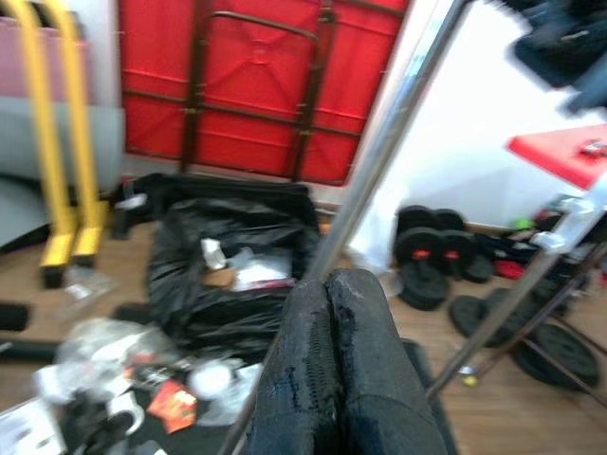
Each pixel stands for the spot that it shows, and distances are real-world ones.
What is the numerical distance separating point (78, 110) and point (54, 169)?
0.18 meters

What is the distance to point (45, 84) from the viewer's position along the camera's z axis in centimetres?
94.3

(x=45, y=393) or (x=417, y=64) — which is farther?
(x=45, y=393)

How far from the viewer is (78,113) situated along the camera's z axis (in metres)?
1.02

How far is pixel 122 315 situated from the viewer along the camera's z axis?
3.508 feet

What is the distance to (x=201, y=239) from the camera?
1124 mm

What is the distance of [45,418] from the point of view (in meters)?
0.81

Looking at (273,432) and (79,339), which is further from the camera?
(79,339)

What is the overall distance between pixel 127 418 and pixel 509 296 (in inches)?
32.73

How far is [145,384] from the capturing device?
918mm

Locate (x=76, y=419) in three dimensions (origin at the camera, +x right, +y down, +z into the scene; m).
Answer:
(-0.512, 0.418, 0.832)

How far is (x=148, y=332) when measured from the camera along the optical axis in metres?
1.01

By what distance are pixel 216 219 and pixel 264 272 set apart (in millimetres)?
219

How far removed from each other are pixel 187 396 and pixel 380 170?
838 mm

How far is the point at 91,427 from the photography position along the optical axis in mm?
826

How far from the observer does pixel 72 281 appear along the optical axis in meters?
1.08

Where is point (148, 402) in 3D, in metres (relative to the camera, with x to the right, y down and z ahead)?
(-0.379, 0.408, 0.891)

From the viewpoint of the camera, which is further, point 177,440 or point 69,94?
point 69,94

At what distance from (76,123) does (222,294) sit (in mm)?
617

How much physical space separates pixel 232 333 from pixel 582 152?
932 millimetres

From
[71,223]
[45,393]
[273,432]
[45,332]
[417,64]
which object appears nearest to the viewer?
[273,432]

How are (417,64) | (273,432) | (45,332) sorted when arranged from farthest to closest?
1. (45,332)
2. (417,64)
3. (273,432)

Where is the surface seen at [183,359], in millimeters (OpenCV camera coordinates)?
(-316, 329, 952)
